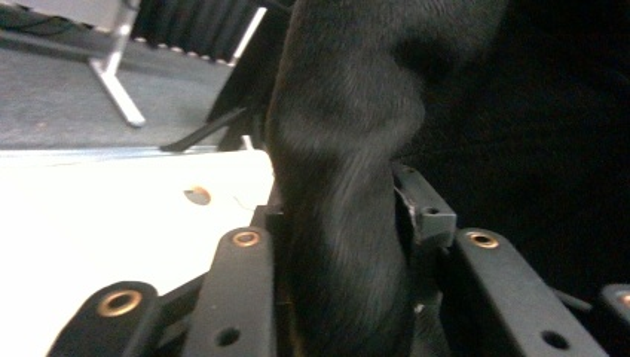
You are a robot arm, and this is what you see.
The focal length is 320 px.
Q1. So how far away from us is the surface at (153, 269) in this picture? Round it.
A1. ~37 cm

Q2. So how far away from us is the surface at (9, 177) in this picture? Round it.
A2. ~35 cm

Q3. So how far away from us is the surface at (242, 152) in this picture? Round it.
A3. ~68 cm

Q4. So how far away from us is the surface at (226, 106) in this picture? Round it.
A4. ~163 cm

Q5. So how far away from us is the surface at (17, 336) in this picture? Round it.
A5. ~26 cm

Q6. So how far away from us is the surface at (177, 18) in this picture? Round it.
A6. ~196 cm

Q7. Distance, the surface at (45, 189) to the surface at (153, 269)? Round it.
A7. ~15 cm

